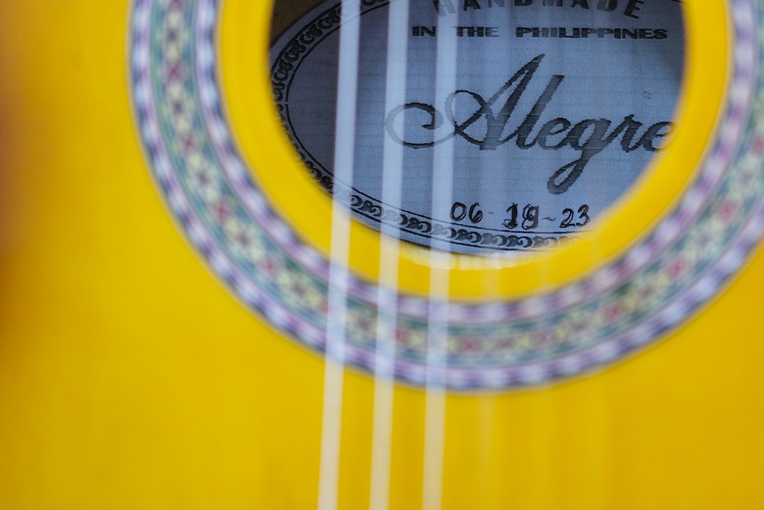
- Judging by depth only, is point (193, 45) nearer to the viewer than the handwritten date '06 19 23'? Reply YES or NO.
- YES.
- Can you tell how far the script logo 'alegre' is from the camera?
- Approximately 0.305 m.
- camera to the paper label inside guitar at (499, 103) distance pls
- Approximately 0.304 m.
- What's the range from the camera to point (528, 197)?
- Approximately 0.306 m.
- what's the real distance the script logo 'alegre' at (528, 131) to the handwritten date '06 19 23' at (522, 216)
- Approximately 0.021 m.
- Checking: how far is point (328, 2) from my camera right now?
- Approximately 0.303 m.
- What's the as-the-crow-flies distance from point (328, 2) to the paper label inside guitar at (499, 103)?
- Approximately 0.048 m.
